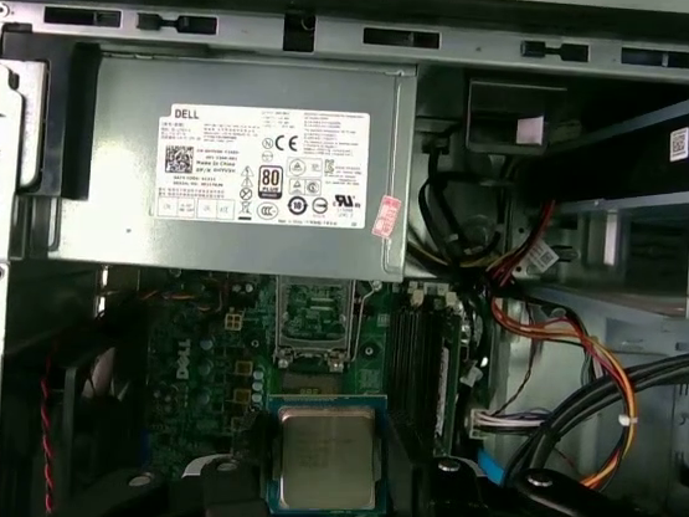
How long do you think the white label at (226, 169) is? Use a full sentence.
The overall length of the white label at (226, 169) works out to 7.7 centimeters.

The white label at (226, 169) width? Use a full sentence.
From the image, the width of the white label at (226, 169) is estimated at 4.2 centimeters.

